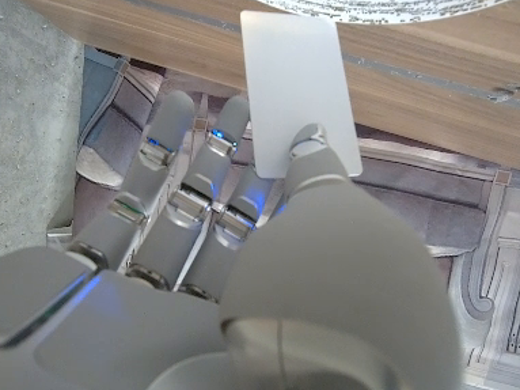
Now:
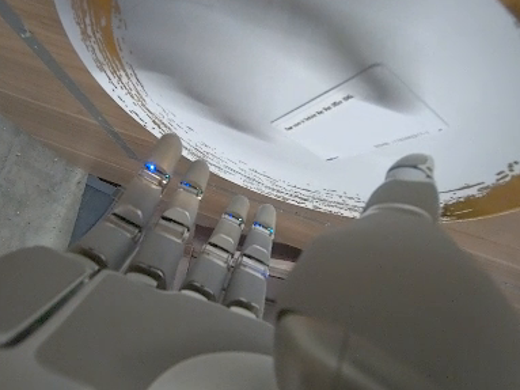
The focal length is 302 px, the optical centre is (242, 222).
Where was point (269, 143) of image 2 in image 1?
out of view
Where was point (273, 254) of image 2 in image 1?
hidden
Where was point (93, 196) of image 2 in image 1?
[94, 71]
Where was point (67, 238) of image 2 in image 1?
[76, 125]
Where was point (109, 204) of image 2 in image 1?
[112, 79]
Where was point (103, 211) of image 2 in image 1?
[108, 87]
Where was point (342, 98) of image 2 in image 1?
out of view
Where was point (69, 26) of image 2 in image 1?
out of view
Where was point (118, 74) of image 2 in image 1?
out of view
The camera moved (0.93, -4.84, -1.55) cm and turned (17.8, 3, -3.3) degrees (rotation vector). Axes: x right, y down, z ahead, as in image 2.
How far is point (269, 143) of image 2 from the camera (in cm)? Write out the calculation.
Same point in image 1: out of view, so can't triangulate
Depth by eye ≈ 22.5 cm
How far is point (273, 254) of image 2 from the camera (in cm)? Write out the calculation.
Same point in image 1: hidden, so can't triangulate
Depth by eye ≈ 63.8 cm
